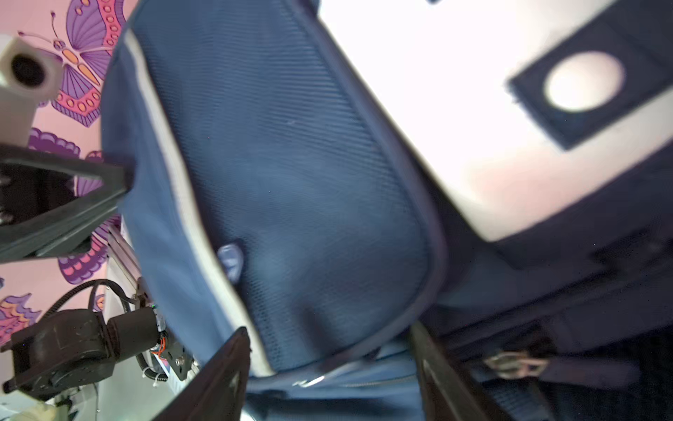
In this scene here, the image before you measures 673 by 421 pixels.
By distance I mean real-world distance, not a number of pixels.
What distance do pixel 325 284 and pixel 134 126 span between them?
165 millimetres

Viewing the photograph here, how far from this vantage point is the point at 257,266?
4.46 inches

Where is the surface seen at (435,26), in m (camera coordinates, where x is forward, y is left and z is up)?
(0.072, -0.032, 0.051)

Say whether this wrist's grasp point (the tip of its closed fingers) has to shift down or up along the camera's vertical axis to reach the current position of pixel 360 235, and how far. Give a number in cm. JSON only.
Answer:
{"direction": "up", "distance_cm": 3.9}

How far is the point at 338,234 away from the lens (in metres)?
0.09

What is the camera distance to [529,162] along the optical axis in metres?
0.07

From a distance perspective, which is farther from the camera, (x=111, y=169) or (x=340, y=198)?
(x=111, y=169)

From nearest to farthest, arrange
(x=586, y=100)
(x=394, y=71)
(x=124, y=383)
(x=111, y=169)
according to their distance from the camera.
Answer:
(x=586, y=100)
(x=394, y=71)
(x=111, y=169)
(x=124, y=383)

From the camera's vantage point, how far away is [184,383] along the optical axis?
365 mm

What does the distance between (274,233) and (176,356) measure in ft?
1.29

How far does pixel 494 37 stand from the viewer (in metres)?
0.07

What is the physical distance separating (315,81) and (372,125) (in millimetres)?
29

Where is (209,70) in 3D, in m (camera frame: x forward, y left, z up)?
(0.128, 0.065, 0.068)

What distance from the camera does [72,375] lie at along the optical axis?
0.945 feet

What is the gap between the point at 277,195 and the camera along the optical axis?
4.14 inches

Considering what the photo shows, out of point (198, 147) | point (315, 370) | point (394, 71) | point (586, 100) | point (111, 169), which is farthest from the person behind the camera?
point (111, 169)

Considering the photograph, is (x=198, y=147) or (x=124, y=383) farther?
(x=124, y=383)

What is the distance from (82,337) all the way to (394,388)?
0.41 metres

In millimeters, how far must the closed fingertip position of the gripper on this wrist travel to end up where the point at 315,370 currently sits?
17

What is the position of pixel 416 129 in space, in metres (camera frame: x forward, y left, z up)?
(0.081, -0.029, 0.024)

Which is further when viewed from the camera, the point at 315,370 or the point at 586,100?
the point at 315,370

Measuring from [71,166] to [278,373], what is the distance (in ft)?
0.57

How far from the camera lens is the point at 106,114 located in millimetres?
182

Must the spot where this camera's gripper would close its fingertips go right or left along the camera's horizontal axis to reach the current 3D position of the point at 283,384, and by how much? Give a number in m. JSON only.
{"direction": "left", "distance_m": 0.020}

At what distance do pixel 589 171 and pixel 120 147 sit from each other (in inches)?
9.78

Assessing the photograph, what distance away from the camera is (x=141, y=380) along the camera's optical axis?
46.5cm

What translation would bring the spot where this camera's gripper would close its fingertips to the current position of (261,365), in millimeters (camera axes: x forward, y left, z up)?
(18, 31, -21)
